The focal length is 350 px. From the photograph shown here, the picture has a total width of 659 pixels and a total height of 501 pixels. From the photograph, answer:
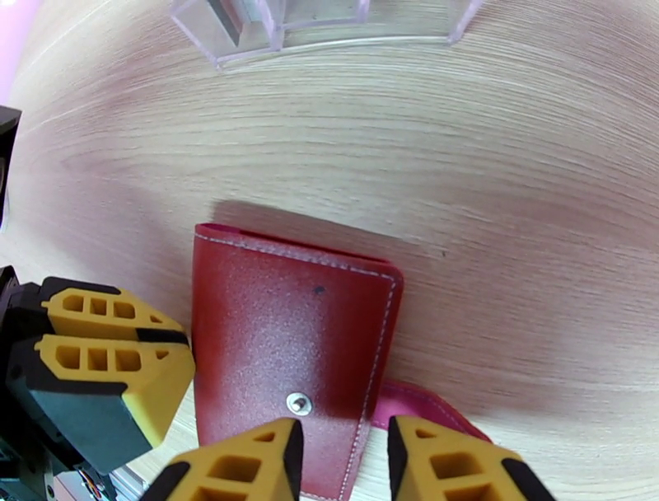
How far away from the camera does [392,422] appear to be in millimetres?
85

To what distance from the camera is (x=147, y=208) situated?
143mm

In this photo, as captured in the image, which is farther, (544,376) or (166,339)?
(166,339)

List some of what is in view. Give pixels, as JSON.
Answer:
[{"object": "clear slotted rack", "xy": [247, 37]}]

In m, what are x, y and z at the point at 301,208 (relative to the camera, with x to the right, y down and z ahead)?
(-0.013, -0.017, 0.116)

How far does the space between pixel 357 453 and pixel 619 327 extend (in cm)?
10.3

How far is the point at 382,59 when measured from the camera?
98mm

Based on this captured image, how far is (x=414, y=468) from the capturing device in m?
0.062

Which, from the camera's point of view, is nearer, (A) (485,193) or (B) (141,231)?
(A) (485,193)

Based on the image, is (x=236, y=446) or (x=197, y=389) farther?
(x=197, y=389)

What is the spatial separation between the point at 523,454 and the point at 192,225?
16.1 cm

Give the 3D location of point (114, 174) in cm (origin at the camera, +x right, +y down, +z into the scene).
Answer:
(-12.0, -4.5, 15.1)

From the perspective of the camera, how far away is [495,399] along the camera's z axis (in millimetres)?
102

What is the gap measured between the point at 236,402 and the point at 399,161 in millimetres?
103

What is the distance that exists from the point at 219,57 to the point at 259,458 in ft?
0.444

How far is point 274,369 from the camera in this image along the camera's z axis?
0.367 ft

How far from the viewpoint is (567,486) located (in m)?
0.093

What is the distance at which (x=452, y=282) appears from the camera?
10.2 cm
